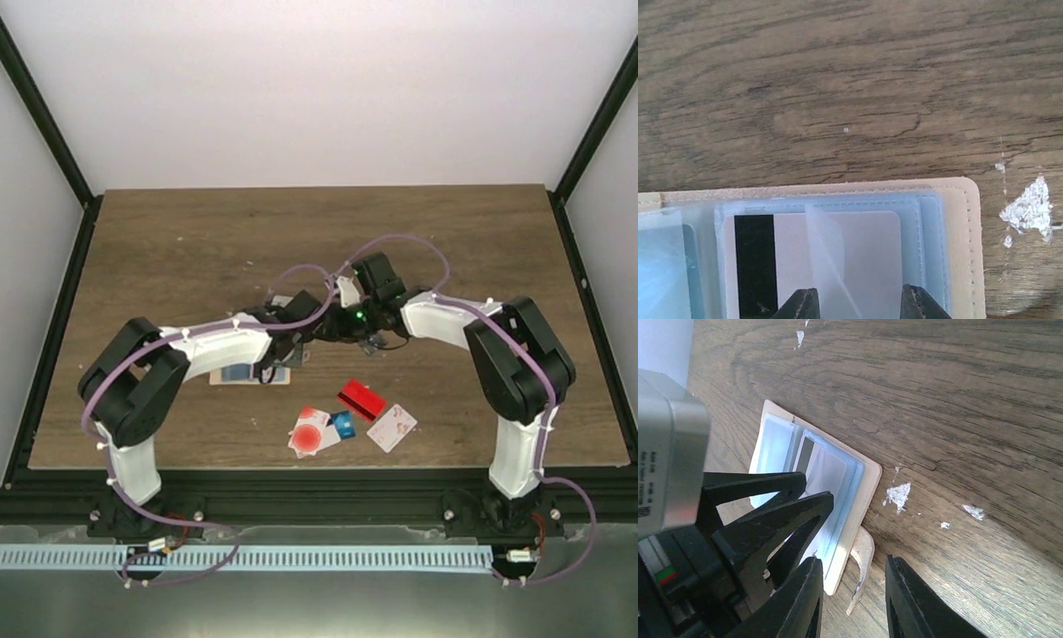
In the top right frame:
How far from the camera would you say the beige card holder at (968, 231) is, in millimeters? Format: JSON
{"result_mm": 100}
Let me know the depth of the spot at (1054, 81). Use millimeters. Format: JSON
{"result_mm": 103}
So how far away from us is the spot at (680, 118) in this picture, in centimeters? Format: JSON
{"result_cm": 12.5}
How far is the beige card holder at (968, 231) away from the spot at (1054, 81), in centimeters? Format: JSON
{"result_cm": 5.0}
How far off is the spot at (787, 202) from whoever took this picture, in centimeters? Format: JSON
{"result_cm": 10.8}
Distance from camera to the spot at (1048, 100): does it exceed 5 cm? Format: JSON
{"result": true}
